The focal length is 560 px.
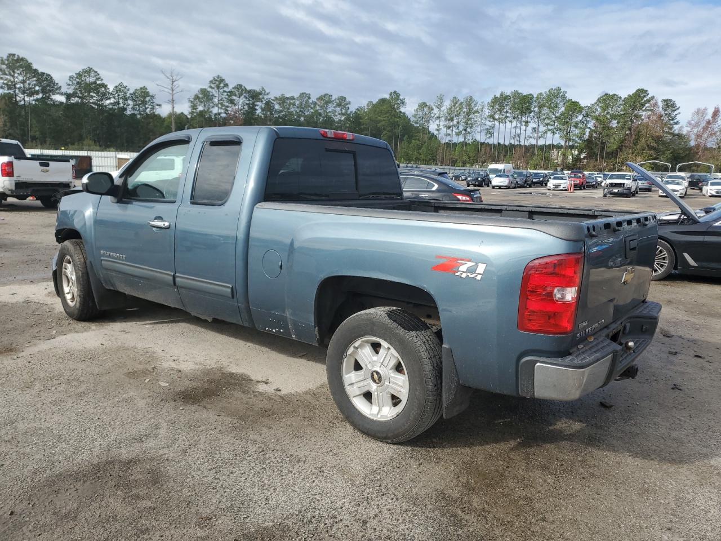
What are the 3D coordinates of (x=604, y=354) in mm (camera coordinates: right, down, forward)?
(1282, 439, 2936)

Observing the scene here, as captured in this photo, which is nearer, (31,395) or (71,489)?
(71,489)

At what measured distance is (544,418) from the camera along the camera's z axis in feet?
12.6

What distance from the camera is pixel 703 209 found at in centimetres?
1018

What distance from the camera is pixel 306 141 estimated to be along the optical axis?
4.36 m

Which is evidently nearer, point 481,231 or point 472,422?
point 481,231

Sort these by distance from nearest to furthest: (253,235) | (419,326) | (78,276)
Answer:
(419,326) < (253,235) < (78,276)

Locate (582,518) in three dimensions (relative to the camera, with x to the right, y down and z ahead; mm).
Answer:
(1076, 1201, 2707)

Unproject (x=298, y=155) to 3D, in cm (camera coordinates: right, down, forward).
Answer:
(-47, -89, 430)

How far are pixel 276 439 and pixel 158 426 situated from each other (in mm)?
769

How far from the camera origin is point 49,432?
3.39 meters

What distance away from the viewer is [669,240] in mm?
8891

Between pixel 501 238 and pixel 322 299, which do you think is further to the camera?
pixel 322 299

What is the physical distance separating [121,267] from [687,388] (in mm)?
4875

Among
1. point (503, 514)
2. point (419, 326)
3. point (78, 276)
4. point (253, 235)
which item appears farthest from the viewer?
point (78, 276)

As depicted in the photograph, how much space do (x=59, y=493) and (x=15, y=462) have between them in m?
0.47

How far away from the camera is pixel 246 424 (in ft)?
11.7

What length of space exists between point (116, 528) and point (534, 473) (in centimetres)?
216

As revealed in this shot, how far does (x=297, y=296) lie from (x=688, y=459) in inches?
102

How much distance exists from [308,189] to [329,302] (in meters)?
1.06

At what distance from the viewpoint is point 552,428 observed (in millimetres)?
3707

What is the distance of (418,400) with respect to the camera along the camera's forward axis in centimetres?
310

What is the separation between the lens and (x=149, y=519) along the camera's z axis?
102 inches
